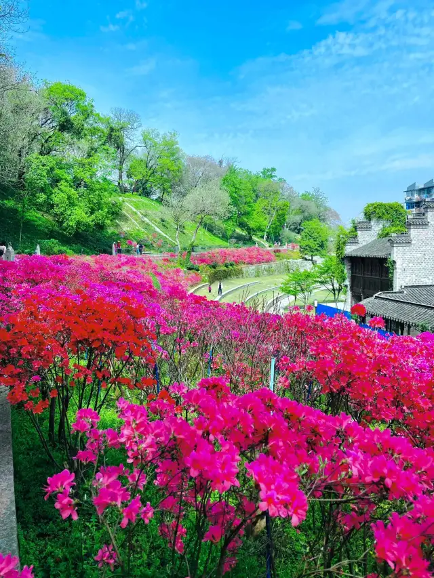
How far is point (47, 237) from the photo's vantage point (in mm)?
29359

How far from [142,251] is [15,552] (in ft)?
110

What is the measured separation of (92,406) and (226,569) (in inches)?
179

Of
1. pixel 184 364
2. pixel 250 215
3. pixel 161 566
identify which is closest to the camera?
pixel 161 566

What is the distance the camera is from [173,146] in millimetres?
57750

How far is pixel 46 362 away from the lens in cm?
395

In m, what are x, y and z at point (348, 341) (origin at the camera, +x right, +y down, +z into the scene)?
(1.65, 0.66, 4.68)

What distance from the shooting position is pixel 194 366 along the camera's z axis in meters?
8.74

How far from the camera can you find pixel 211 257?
126 ft

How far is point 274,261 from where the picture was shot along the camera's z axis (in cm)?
4894

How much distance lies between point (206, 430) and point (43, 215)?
1362 inches

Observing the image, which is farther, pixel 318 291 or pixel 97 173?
pixel 318 291

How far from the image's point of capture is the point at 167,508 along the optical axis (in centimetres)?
216

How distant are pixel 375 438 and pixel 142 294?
8.40m

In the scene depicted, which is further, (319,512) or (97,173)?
(97,173)

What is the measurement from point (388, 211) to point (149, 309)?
3199 cm

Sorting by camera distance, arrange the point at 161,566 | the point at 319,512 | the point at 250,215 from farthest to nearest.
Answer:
the point at 250,215
the point at 319,512
the point at 161,566

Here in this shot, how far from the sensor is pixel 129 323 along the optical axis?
4371 millimetres

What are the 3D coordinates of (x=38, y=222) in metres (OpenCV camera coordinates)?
(-14.74, -5.48, 30.67)

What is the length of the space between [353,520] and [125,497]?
1344mm

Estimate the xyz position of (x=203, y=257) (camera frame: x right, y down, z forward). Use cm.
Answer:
(-140, -314, 3747)

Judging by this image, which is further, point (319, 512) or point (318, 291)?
point (318, 291)

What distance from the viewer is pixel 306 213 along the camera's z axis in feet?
258
